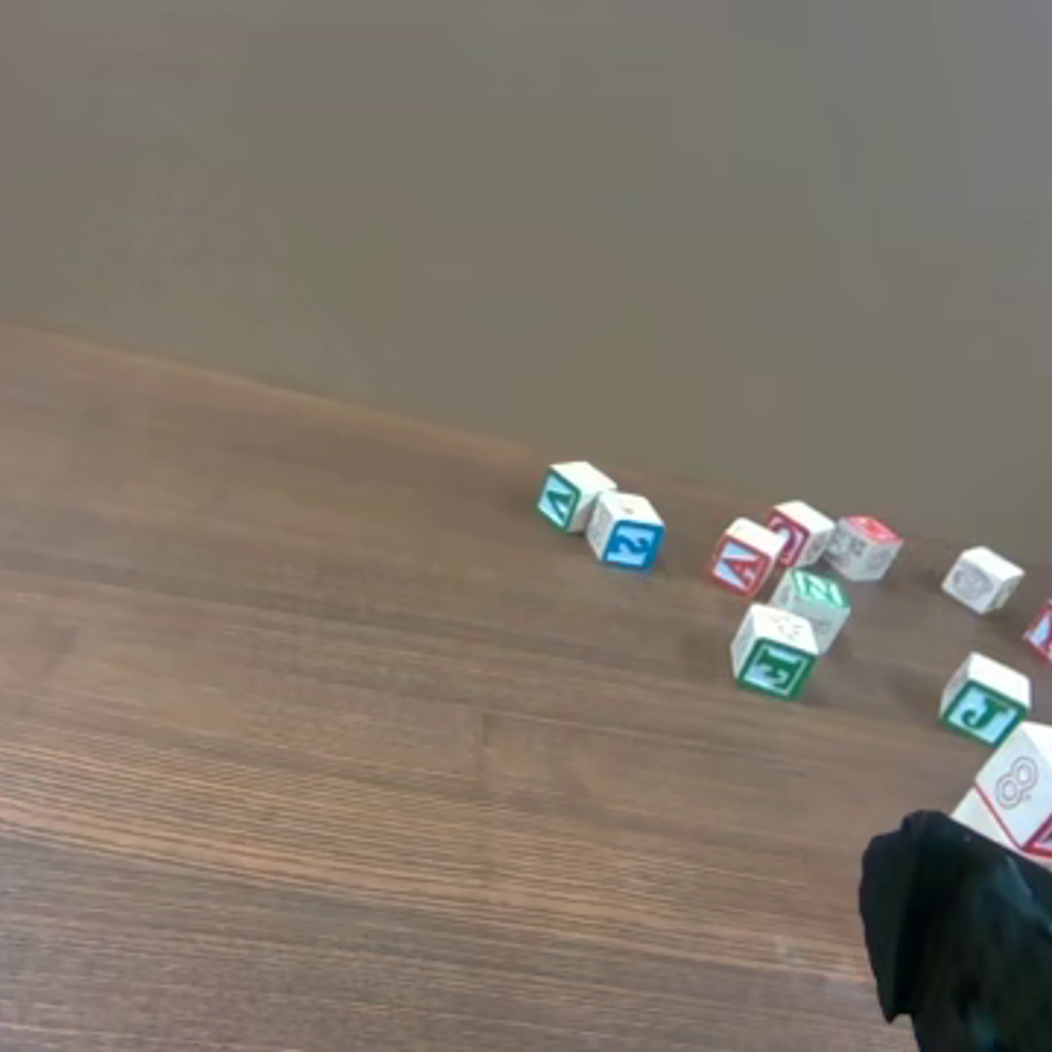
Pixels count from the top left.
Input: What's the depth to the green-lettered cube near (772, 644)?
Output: 17.6 in.
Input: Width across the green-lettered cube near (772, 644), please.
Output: 1.5 in.
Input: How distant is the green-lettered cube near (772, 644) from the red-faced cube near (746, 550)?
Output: 3.7 in.
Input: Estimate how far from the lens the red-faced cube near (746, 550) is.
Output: 20.9 in.
